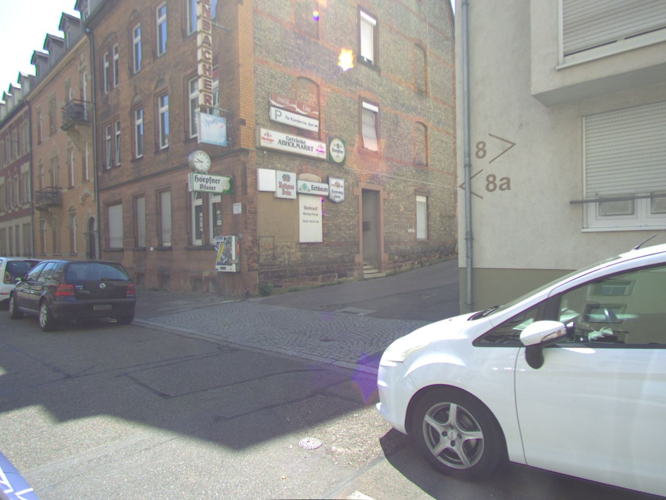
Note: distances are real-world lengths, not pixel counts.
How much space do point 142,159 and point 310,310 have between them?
10.5 meters

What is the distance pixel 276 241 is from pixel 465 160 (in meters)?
6.89

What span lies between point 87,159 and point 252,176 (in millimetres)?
13387

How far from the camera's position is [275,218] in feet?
42.1

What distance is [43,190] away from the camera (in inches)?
1013

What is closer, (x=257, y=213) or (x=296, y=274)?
(x=257, y=213)

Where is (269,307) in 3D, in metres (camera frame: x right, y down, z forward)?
(-1.66, 1.47, 10.90)

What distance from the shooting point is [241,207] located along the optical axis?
39.1 ft

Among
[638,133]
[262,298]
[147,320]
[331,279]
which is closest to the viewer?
[638,133]

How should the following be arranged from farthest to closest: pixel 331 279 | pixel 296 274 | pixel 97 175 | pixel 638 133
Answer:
pixel 97 175
pixel 331 279
pixel 296 274
pixel 638 133

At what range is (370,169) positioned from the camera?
16.5 m

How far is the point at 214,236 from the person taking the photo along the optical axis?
44.4 feet

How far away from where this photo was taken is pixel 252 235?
480 inches

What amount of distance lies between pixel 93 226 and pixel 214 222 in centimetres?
1089

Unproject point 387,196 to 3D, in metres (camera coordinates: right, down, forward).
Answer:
(2.26, -2.14, 17.39)

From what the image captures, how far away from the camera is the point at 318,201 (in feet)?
46.8

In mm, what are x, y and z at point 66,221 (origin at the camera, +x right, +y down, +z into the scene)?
(-14912, -1527, 22739)

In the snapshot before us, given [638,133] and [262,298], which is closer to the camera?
[638,133]

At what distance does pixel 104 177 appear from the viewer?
1877 cm

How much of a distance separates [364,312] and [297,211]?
498cm

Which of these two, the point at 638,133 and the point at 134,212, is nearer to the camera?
the point at 638,133

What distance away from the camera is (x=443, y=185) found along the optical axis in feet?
69.1

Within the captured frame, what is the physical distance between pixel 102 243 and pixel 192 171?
8.55 metres
